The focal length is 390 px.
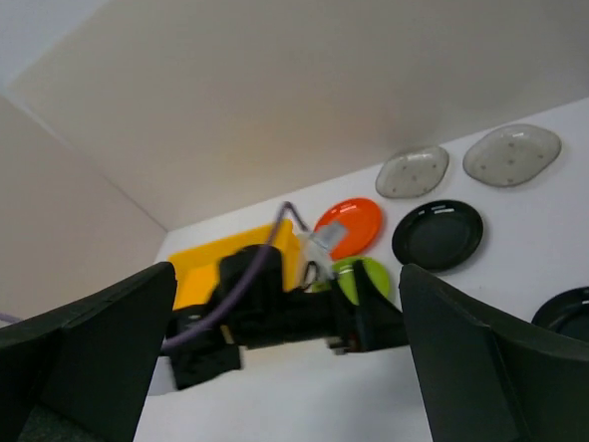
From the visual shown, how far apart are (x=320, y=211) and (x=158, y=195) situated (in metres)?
0.49

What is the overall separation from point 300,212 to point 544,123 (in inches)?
20.23

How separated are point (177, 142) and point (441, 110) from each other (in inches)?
23.20

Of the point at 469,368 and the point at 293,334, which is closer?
the point at 469,368

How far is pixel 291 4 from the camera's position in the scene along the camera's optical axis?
0.65m

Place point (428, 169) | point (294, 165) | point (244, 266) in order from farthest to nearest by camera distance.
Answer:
point (294, 165)
point (428, 169)
point (244, 266)

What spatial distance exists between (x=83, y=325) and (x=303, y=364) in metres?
0.60

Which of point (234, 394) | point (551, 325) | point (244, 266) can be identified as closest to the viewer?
point (244, 266)

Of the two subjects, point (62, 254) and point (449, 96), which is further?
point (62, 254)

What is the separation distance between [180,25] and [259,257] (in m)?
0.53

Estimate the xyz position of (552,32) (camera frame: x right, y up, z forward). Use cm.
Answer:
(41.2, 30.2, 61.1)

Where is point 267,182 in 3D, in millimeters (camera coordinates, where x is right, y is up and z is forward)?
(-67, 95, 977)

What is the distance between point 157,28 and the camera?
72.2 centimetres

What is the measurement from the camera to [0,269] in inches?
31.91

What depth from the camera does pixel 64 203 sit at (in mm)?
961

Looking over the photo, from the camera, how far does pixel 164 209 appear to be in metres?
1.13

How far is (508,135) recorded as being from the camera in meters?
0.71

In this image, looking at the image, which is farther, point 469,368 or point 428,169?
point 428,169

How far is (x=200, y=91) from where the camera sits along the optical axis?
2.652 feet

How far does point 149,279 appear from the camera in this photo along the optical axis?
12.7 cm

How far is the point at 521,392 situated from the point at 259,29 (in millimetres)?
731

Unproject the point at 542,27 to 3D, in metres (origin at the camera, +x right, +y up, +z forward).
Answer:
(0.394, 0.308, 0.608)

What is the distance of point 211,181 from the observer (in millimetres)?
1009
